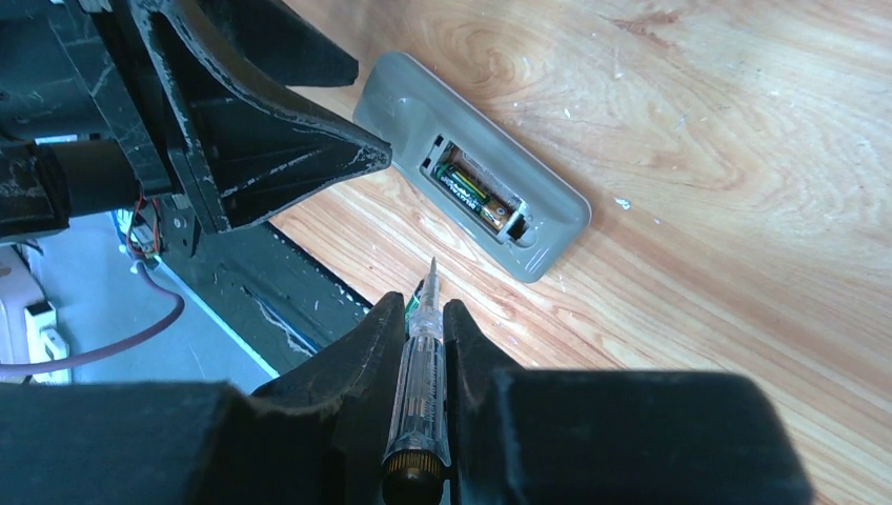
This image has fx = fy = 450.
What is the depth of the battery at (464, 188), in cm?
22.0
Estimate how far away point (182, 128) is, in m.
0.145
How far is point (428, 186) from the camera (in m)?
0.223
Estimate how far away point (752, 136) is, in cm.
16.5
